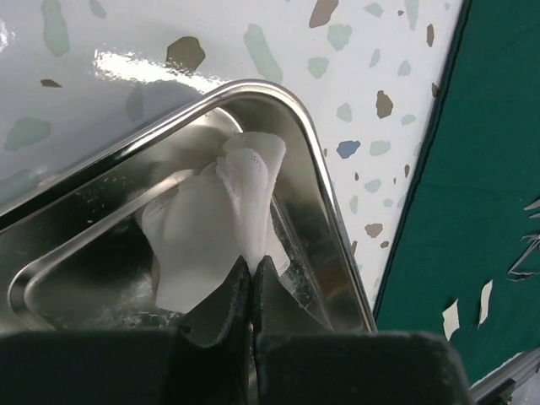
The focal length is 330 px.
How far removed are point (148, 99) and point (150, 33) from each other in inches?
0.95

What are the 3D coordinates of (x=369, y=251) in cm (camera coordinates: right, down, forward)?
(7.1, 3.5, 24.7)

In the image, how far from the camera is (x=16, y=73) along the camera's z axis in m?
0.11

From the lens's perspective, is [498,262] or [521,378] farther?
[521,378]

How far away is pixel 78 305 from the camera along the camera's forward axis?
13.8cm

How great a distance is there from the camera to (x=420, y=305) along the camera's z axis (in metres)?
0.32

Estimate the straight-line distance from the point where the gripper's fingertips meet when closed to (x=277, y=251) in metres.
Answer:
0.04

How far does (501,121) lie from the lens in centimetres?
30.0

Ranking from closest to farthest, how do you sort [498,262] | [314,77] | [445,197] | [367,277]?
[314,77], [367,277], [445,197], [498,262]

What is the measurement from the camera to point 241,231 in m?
0.13

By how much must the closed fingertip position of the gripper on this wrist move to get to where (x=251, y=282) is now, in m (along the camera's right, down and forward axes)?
(0.000, 0.002, -0.036)

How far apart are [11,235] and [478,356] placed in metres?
0.57

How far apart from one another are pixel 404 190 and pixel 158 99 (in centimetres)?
19.0

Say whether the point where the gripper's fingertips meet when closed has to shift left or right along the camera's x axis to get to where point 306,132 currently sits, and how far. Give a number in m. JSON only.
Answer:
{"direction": "right", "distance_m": 0.020}

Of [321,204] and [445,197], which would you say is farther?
[445,197]

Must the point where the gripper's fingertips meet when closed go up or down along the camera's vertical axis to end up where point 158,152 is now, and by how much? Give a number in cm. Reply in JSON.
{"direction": "up", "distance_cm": 4.7}

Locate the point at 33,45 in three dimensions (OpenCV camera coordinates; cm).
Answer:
(-7.9, -5.2, 10.6)

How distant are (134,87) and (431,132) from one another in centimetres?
20.5

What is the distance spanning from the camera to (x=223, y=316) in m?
0.08

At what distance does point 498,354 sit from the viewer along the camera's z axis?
53.0 centimetres

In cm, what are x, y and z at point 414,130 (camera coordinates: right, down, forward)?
(10.0, -5.4, 23.5)

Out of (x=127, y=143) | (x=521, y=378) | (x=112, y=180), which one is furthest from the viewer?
(x=521, y=378)

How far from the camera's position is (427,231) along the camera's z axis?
0.28 metres

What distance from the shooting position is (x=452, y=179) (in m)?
0.28

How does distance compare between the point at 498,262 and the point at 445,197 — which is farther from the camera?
the point at 498,262

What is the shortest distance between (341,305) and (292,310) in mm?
126

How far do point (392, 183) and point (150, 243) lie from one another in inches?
6.77
